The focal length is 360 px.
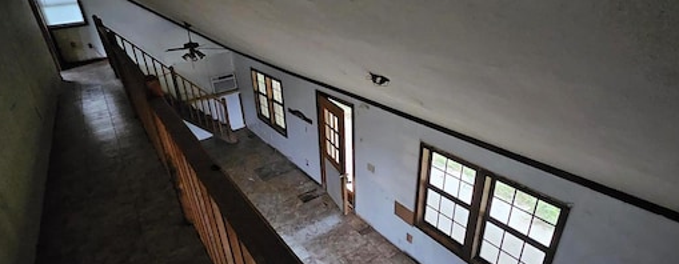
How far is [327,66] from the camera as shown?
10.8 feet

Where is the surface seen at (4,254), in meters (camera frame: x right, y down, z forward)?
(-1.50, 0.55, 1.50)

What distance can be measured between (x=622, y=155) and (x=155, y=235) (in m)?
2.46

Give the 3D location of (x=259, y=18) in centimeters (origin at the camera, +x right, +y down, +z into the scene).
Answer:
(-55, -77, 243)

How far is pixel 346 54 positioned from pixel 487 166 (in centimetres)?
206

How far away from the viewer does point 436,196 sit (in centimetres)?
435

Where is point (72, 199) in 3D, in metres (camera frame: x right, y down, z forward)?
(-1.79, 0.45, 2.29)

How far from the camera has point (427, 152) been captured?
4.14 m

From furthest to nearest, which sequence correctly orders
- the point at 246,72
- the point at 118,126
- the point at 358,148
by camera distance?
the point at 246,72 > the point at 358,148 > the point at 118,126

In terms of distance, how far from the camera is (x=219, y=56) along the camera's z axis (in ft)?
25.7

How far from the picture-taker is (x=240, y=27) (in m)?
3.29

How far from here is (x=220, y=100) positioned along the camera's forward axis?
782 centimetres

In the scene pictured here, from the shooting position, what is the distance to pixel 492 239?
3.94m

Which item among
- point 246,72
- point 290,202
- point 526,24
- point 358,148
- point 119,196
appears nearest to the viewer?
point 526,24

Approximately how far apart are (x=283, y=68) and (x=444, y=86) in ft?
14.1

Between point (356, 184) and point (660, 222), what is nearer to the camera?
point (660, 222)

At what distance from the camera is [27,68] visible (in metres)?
3.32

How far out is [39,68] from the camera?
153 inches

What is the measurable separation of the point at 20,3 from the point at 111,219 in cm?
410

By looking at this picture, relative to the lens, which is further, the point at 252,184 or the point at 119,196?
the point at 252,184

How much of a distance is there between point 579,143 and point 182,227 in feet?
7.29

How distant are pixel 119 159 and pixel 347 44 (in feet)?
6.96

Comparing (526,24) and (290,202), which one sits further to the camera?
(290,202)
